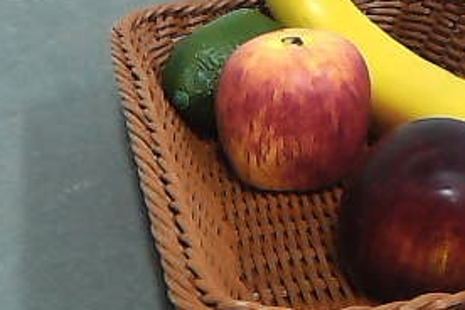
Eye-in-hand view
**With the camera turning rightward, would whatever is at the centre of the current view leave the shot earlier or later than the banana near [411, 88]?**
earlier

**Which of the green fruit near [191, 71] or the red-orange apple near [292, 91] would come nearer the other if slid leftward in the camera's view?**
the red-orange apple

**Should I tell a person facing the camera to turn to their right from the red-orange apple near [292, 91] to find the banana near [411, 88]?**
no

